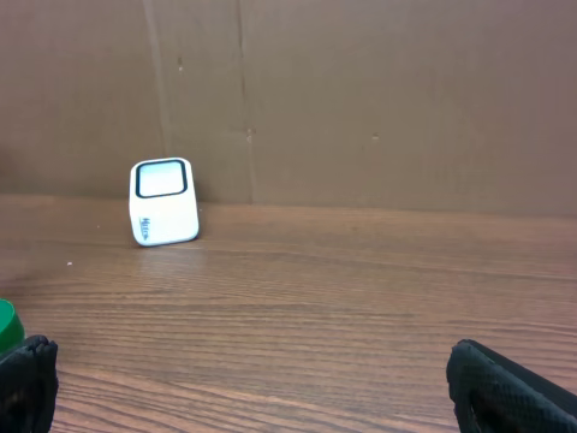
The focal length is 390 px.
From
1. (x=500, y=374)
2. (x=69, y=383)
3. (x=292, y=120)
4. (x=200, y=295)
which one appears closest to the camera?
(x=500, y=374)

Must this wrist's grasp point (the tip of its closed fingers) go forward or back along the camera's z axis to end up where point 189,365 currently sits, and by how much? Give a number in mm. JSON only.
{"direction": "forward", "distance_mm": 241}

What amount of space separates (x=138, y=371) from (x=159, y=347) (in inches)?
1.22

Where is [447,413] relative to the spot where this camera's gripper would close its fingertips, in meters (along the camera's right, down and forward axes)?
(0.123, 0.110, 0.199)

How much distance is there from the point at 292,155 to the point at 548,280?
365 mm

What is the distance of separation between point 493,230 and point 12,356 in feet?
1.91

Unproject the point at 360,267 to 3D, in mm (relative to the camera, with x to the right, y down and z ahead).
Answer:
(84, 61, 473)

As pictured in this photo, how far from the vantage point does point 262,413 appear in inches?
11.53

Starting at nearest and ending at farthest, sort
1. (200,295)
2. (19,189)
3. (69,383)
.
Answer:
(69,383), (200,295), (19,189)

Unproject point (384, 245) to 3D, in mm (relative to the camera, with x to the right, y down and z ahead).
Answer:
(123, 38, 518)

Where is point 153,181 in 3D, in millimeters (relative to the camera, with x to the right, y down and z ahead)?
(-193, -51, 545)

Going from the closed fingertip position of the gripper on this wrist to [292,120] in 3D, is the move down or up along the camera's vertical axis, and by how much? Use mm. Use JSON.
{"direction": "up", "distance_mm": 179}

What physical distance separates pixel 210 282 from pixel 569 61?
513 mm

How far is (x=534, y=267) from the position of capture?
466 mm

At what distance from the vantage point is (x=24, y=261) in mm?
498

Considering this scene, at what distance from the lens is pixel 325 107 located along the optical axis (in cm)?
57.3

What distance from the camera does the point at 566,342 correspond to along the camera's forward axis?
14.11 inches

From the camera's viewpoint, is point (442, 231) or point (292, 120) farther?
point (292, 120)

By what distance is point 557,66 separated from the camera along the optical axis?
503mm

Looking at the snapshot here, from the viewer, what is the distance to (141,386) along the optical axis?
0.31 meters

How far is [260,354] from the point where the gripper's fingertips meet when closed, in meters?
0.27

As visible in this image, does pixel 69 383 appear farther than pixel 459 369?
Yes

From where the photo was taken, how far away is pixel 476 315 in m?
0.39

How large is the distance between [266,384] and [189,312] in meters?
0.12

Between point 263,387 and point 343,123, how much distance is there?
394 millimetres

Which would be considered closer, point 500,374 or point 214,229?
point 500,374

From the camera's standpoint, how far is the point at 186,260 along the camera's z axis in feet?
1.62
